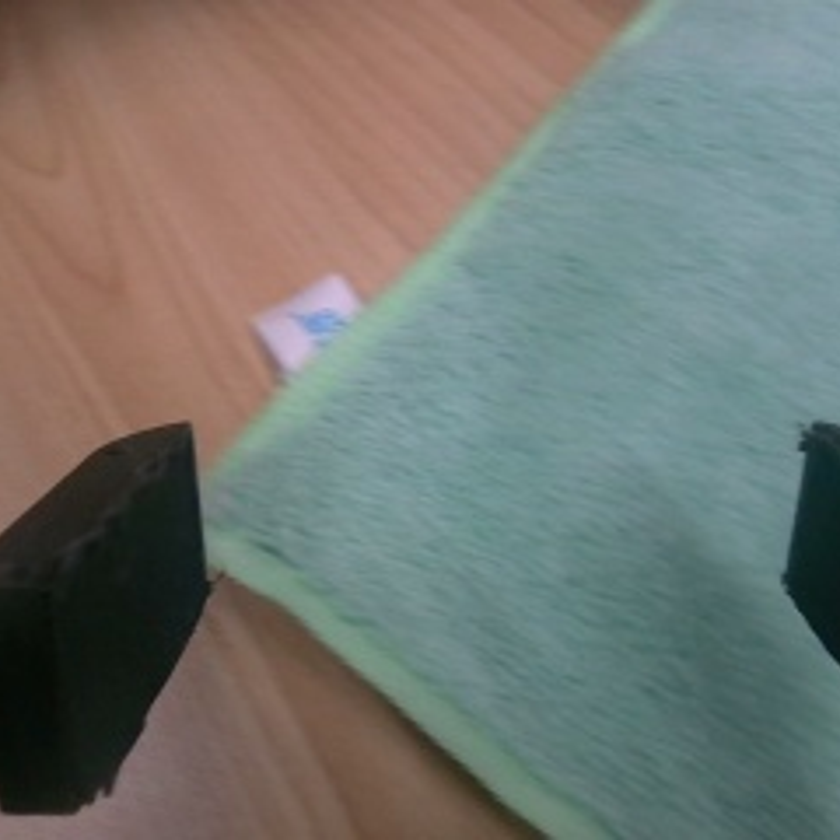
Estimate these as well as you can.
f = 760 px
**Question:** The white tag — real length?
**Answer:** Estimated 2.0 centimeters.

